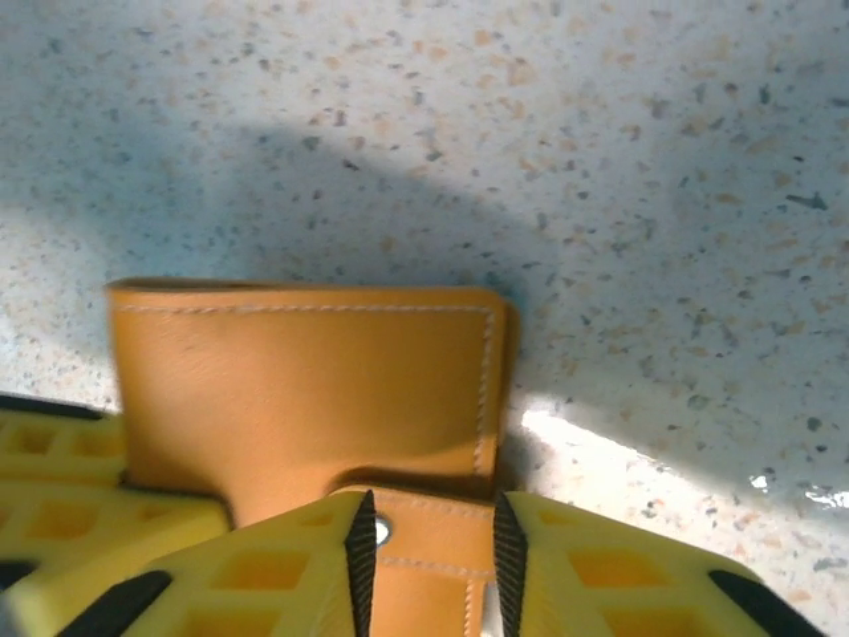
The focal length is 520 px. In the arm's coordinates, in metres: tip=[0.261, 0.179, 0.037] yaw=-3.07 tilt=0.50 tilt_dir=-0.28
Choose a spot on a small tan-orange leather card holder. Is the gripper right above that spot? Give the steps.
Small tan-orange leather card holder: at (272, 397)
Going straight down, the gripper lands at: (463, 480)
Offset right in the image ≈ -0.034 m
Offset up in the image ≈ 0.018 m
Image right, in the arm's axes = (cos(yaw), sin(yaw)) = (cos(-3.07), sin(-3.07)) = (-0.997, -0.072)
Image up, in the arm's axes = (-sin(yaw), cos(yaw)) = (0.072, -0.997)
Move = offset right · image right + offset up · image up = -0.034 · (-0.997, -0.072) + 0.018 · (0.072, -0.997) = (0.035, -0.015) m
Goal = tip + move = (0.261, 0.179) + (0.035, -0.015) = (0.296, 0.164) m
Distance to move = √(0.035² + (-0.015)²) = 0.038 m
Lined up (within 0.02 m)? 0.038 ≥ 0.02, so no
